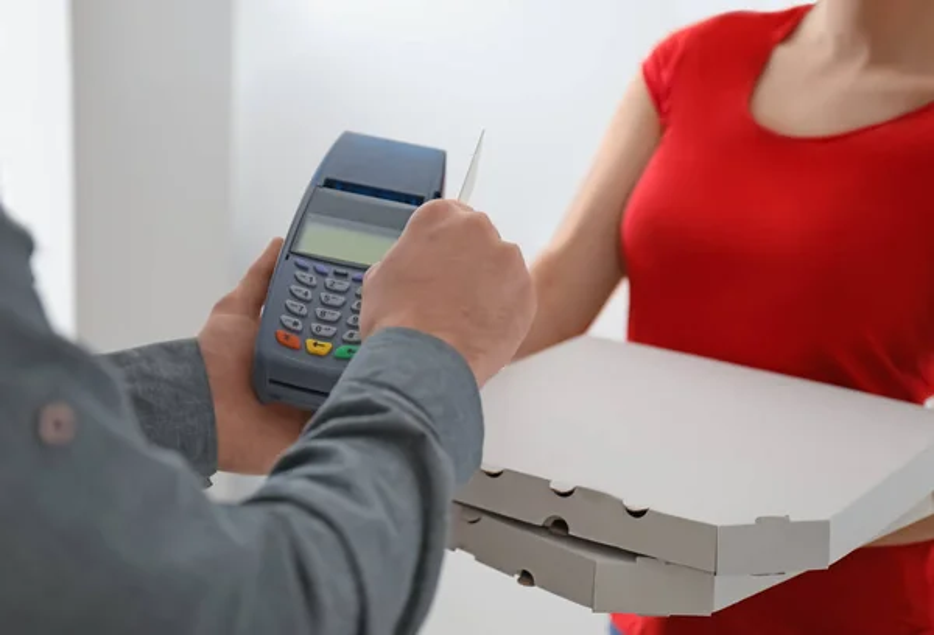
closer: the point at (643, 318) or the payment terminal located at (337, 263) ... the payment terminal located at (337, 263)
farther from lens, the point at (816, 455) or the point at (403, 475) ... the point at (816, 455)
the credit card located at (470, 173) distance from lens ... 1.015 metres
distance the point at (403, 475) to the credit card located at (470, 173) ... 0.310 metres
